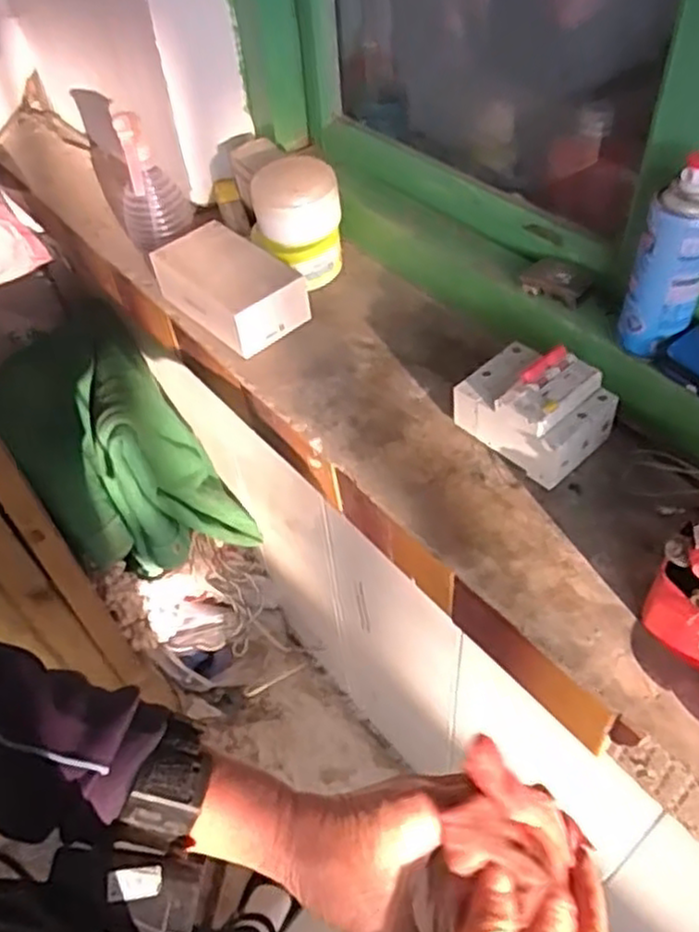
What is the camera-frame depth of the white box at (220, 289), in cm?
78.4
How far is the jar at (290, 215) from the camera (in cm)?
80.2
